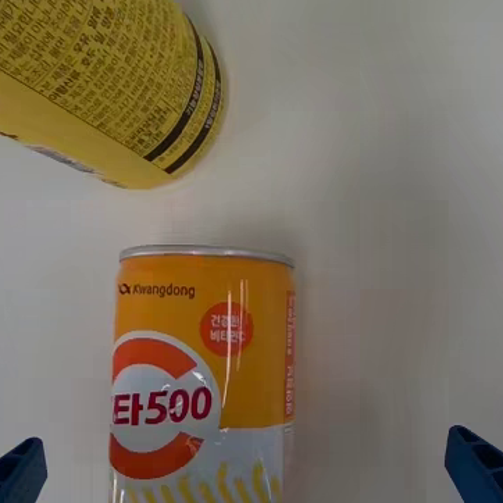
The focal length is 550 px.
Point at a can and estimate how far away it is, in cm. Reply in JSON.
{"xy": [202, 484], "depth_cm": 13.4}
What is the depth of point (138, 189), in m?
0.203
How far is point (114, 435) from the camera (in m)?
0.139
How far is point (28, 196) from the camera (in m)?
0.224
